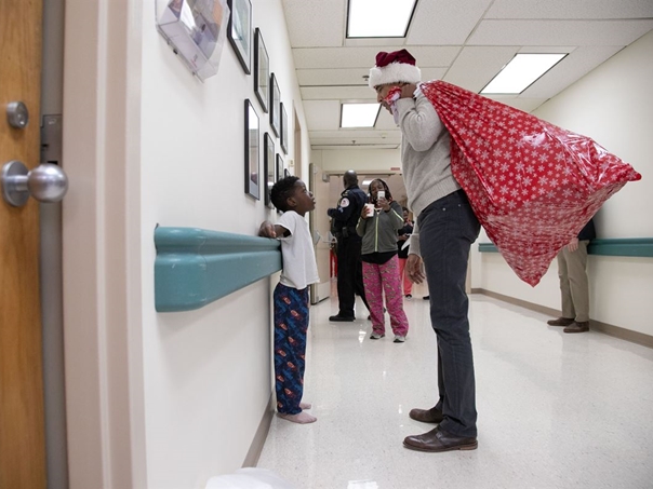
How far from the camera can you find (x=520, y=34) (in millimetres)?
3418

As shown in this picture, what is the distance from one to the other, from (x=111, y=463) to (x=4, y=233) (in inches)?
13.6

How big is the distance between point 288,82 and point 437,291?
242 centimetres

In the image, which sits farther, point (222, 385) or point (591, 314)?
point (591, 314)

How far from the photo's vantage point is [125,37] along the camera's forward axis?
1.80ft

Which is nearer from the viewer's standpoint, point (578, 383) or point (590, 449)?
point (590, 449)

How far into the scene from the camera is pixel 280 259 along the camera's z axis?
65.7 inches

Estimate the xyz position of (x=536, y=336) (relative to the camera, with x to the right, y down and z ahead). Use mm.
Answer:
(1857, 813, 3480)

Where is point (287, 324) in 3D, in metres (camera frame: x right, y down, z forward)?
(-0.17, 0.35, 1.69)

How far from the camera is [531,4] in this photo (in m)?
2.99

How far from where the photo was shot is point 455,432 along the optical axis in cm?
150

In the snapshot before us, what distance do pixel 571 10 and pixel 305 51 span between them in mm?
2208

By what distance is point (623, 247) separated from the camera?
3.42 meters

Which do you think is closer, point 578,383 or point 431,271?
point 431,271

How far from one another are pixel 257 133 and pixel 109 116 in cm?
113

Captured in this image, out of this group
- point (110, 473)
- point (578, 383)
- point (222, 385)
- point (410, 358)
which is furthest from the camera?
point (410, 358)

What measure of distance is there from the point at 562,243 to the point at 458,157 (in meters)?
0.51

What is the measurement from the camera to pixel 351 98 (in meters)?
4.95

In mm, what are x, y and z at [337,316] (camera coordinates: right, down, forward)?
(119, 778, 4186)

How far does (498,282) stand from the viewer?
5983 mm

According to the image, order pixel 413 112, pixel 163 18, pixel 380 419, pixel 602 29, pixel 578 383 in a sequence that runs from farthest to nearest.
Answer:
pixel 602 29 > pixel 578 383 > pixel 380 419 > pixel 413 112 > pixel 163 18

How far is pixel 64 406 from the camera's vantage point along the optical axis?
1.82 ft

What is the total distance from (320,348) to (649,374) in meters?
2.12
